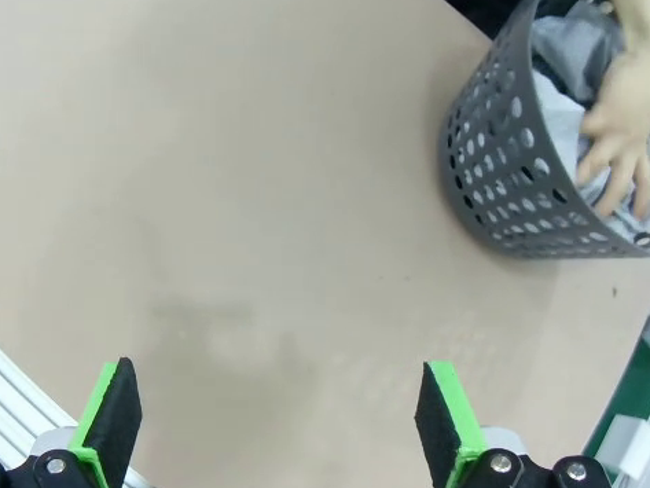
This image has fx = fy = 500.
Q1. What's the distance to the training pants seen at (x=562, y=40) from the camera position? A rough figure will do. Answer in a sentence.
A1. The scene depth at the training pants seen at (x=562, y=40) is 15 inches.

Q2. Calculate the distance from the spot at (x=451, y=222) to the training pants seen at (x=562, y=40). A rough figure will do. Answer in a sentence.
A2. Between the spot at (x=451, y=222) and the training pants seen at (x=562, y=40), the distance is 8 inches.

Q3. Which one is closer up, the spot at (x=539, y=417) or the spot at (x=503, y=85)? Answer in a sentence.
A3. Weighing the spot at (x=539, y=417) against the spot at (x=503, y=85) for camera distance, the nearer is the spot at (x=503, y=85).

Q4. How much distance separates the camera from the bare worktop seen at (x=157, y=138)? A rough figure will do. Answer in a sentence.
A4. The picture puts the bare worktop seen at (x=157, y=138) at a depth of 17 inches.

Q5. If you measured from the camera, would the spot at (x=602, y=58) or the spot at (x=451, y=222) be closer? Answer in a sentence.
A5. Looking at the spot at (x=602, y=58) and the spot at (x=451, y=222), what sits nearer the lens is the spot at (x=602, y=58).

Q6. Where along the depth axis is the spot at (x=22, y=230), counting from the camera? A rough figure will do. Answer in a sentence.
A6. The distance between the lens and the spot at (x=22, y=230) is 15 inches.

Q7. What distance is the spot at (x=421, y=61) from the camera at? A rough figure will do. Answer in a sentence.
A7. The camera is separated from the spot at (x=421, y=61) by 20 inches.

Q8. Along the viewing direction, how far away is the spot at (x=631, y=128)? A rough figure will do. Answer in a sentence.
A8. From where the picture was taken, the spot at (x=631, y=128) is about 14 inches away.

